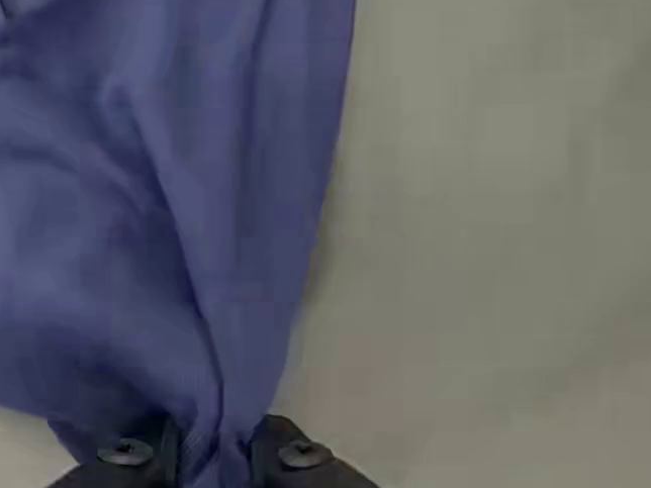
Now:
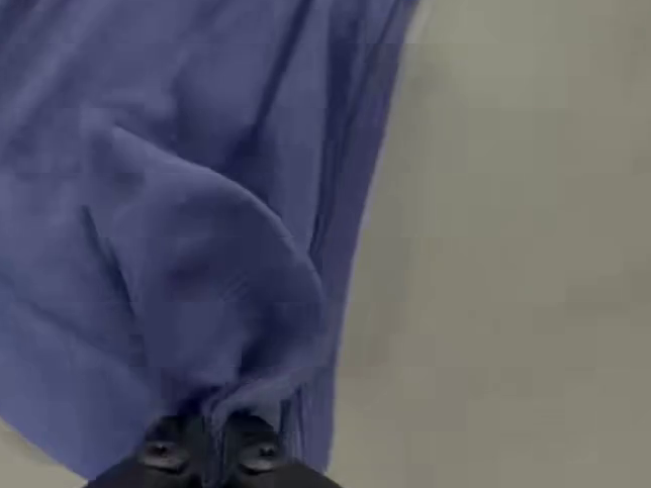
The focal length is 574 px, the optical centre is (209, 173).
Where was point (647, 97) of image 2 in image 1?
[562, 102]
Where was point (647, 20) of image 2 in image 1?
[542, 9]
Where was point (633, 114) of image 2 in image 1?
[549, 128]
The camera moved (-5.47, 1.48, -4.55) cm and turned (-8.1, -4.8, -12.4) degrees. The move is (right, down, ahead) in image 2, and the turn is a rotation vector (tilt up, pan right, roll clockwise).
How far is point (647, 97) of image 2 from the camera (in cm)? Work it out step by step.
In image 1: (562, 102)
Lens distortion: too large to triangulate
Depth by eye ≈ 23.1 cm
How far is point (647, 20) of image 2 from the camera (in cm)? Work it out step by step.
In image 1: (542, 9)
Lens distortion: too large to triangulate
Depth by eye ≈ 24.8 cm
